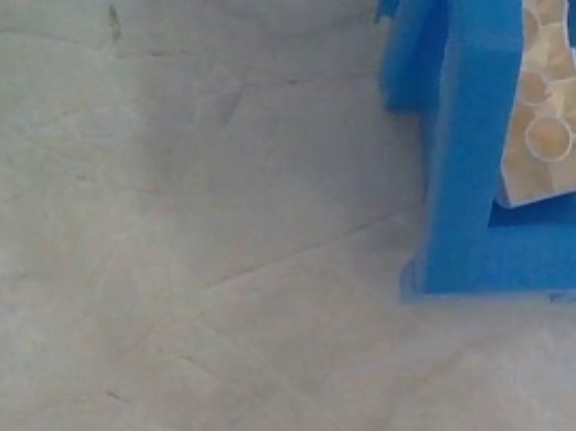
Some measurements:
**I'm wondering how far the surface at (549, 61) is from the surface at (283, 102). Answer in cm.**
Approx. 7.7 centimetres

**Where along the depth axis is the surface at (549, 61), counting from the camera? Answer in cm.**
Approx. 23.0 centimetres

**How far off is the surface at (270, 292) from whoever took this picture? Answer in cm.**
Approx. 24.3 centimetres

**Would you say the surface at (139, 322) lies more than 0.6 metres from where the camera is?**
No

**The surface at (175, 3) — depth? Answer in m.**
Approx. 0.260 metres

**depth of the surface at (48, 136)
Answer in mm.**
Approx. 251 millimetres

